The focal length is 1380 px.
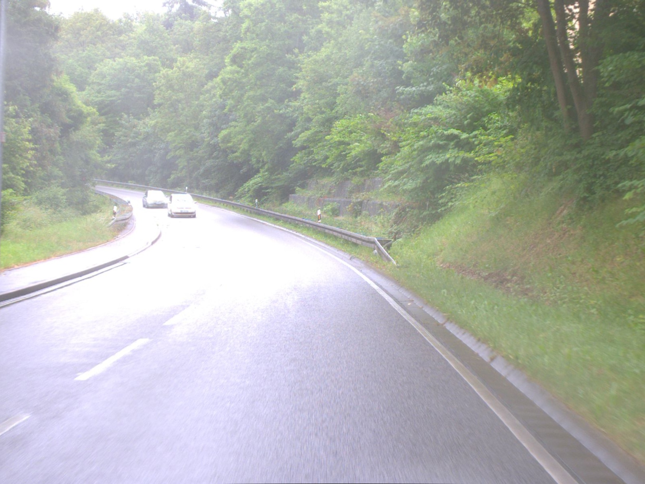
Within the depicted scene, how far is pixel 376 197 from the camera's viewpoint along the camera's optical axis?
5834 cm

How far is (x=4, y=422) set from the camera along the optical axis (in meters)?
10.1

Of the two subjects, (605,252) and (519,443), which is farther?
(605,252)

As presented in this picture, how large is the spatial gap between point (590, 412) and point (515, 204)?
24.1m

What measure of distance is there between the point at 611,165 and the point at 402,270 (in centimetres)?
549

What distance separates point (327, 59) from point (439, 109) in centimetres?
3131

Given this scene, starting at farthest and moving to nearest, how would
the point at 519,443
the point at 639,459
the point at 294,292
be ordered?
1. the point at 294,292
2. the point at 519,443
3. the point at 639,459

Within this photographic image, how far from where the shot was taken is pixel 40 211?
193 ft

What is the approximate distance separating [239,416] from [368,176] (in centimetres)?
5517

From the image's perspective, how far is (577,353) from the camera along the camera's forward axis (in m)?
12.4

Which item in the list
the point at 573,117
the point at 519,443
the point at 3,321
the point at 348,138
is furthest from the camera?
the point at 348,138

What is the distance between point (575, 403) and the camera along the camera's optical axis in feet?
35.0

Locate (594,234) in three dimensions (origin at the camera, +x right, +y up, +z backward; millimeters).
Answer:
(5316, 140, -27000)

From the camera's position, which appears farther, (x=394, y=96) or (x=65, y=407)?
(x=394, y=96)

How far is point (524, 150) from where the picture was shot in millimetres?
34978

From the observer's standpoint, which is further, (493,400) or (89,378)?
(89,378)

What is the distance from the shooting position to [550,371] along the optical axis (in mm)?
12034

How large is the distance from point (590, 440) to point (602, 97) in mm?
21239

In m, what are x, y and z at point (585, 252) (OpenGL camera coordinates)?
(5.02, -0.20, -26.31)

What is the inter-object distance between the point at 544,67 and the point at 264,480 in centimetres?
2404

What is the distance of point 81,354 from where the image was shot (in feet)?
48.3

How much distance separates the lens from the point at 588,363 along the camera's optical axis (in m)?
12.0

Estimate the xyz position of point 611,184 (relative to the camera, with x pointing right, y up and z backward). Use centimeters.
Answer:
(588, 116, -2804)
